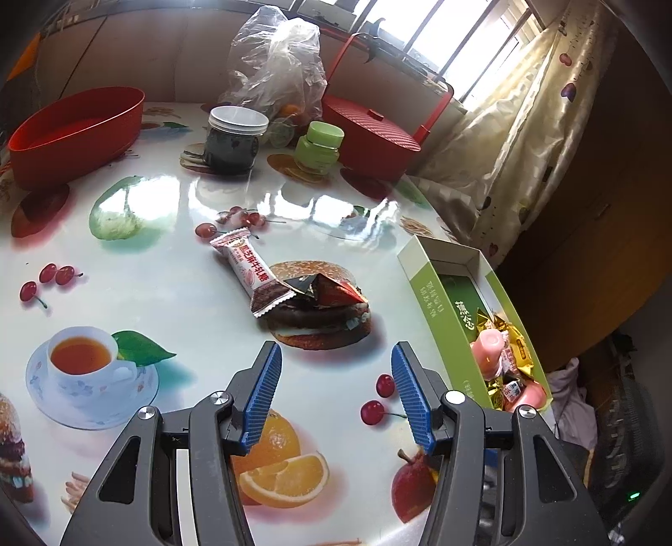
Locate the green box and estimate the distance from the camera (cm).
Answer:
[437,311], 23.9 cm

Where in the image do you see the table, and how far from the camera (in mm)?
[177,269], 167 mm

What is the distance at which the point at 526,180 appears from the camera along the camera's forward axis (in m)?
0.54

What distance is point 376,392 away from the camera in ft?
0.59

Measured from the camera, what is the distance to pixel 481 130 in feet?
1.91

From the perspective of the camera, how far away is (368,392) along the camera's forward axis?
0.18 m

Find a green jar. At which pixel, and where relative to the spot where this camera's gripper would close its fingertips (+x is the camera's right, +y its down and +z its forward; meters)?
[319, 147], offset (-0.018, -0.209, 0.172)

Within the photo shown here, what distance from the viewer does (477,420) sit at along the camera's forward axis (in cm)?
6.4

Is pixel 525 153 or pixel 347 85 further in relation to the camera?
pixel 525 153

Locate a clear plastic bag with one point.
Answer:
(277, 67)

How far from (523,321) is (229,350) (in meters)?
1.08

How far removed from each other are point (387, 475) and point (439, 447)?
0.383 feet

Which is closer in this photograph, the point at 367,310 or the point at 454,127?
the point at 367,310

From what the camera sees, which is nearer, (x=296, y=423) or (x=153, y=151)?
(x=296, y=423)

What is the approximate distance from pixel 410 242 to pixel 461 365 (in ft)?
0.47

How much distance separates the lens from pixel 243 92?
10.42 inches

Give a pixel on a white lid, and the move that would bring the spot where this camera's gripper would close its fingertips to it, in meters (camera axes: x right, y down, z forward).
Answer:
(239, 119), offset (-0.103, -0.213, 0.098)

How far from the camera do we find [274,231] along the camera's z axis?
23.4 cm

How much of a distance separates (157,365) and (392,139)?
0.43 m

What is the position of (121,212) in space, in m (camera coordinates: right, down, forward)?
(-0.189, -0.062, 0.166)

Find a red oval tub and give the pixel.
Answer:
(76, 130)

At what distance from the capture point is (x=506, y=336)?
0.26m

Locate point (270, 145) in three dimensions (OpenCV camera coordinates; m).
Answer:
(-0.092, -0.200, 0.332)
